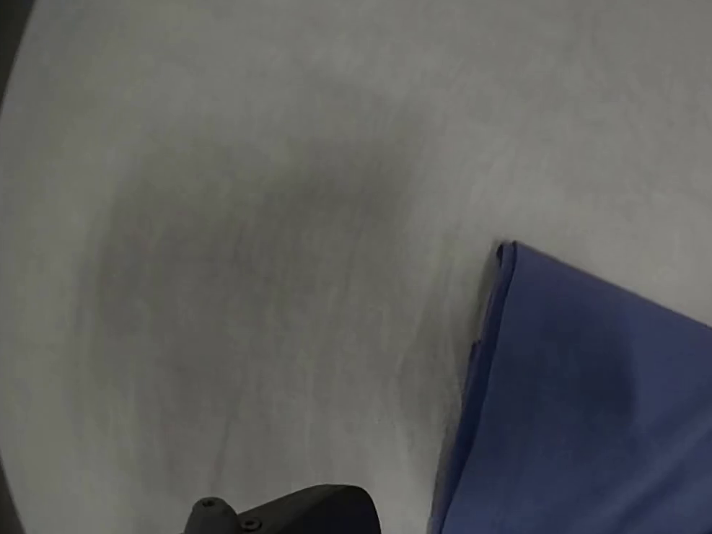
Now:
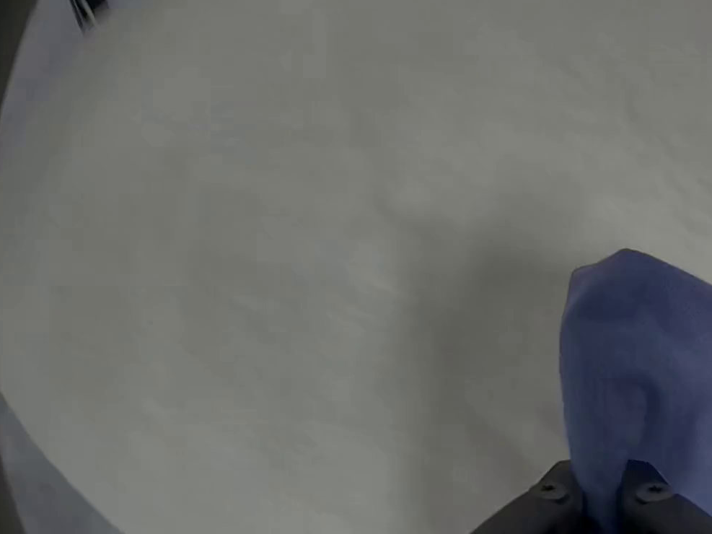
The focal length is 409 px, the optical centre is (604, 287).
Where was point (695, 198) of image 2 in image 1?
[648, 152]
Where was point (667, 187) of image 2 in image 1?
[625, 133]
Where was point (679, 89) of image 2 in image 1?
[642, 43]
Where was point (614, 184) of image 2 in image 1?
[576, 115]
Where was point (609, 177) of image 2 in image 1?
[572, 106]
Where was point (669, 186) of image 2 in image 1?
[626, 133]
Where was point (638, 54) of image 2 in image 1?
out of view
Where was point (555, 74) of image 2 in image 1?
out of view
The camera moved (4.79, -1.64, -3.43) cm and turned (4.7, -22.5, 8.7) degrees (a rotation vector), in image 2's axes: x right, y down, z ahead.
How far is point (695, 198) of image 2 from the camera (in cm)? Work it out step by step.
In image 1: (648, 152)
Lens distortion: small
Corrected for the turn = (648, 152) rotated by (-4.7, 22.5, -8.7) degrees = (801, 156)
Shift in x = 801 - 695 = 106 px
Pixels from centre = 801 - 604 = 197 px
Depth = (focal length × move right - pixels from centre × move ahead) / shift = (409 × 4.79 - 197 × (-3.43)) / 106 = (1959.11 - (-675.71)) / 106 = 2634.82 / 106 = 24.9 cm
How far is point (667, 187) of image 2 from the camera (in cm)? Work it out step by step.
In image 1: (625, 133)
Lens distortion: small
Corrected for the turn = (625, 133) rotated by (-4.7, 22.5, -8.7) degrees = (771, 144)
Shift in x = 771 - 667 = 104 px
Pixels from centre = 771 - 604 = 167 px
Depth = (focal length × move right - pixels from centre × move ahead) / shift = (409 × 4.79 - 167 × (-3.43)) / 104 = (1959.11 - (-572.81)) / 104 = 2531.92 / 104 = 24.3 cm
